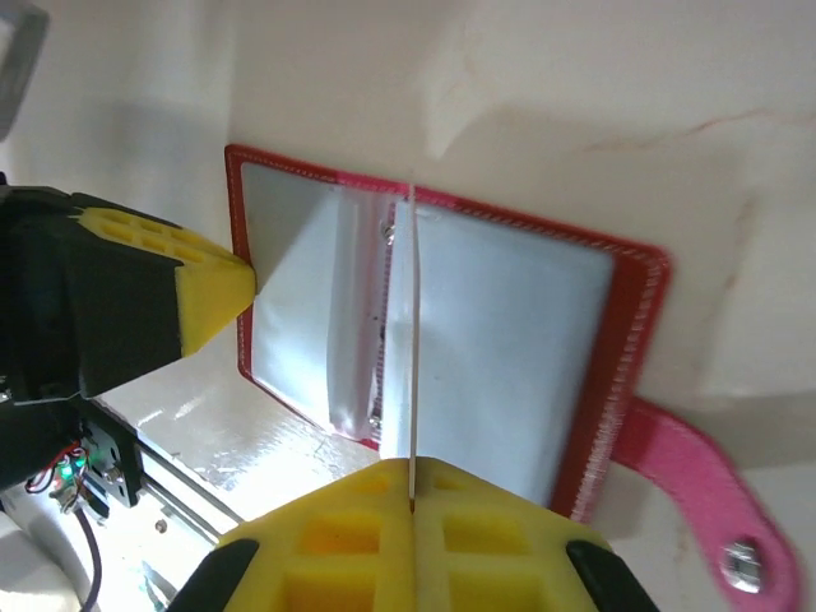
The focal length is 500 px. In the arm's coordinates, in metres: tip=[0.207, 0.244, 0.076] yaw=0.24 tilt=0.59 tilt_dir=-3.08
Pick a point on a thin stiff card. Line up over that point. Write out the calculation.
Thin stiff card: at (416, 321)
Where the gripper would land: (528, 364)
Gap right in the image ≈ -0.037 m
Gap up in the image ≈ 0.004 m
Image right, in the arm's axes = (cos(yaw), sin(yaw)) = (cos(0.24), sin(0.24)) = (0.971, 0.238)
Image up, in the arm's axes = (-sin(yaw), cos(yaw)) = (-0.238, 0.971)
Move = gap right × image right + gap up × image up = -0.037 × (0.971, 0.238) + 0.004 × (-0.238, 0.971) = (-0.037, -0.005) m
Target = tip + move = (0.207, 0.244) + (-0.037, -0.005) = (0.170, 0.239) m
Distance to move = √((-0.037)² + (-0.005)²) = 0.037 m
Lined up before moving (within 0.02 m)? 0.037 ≥ 0.02, so no
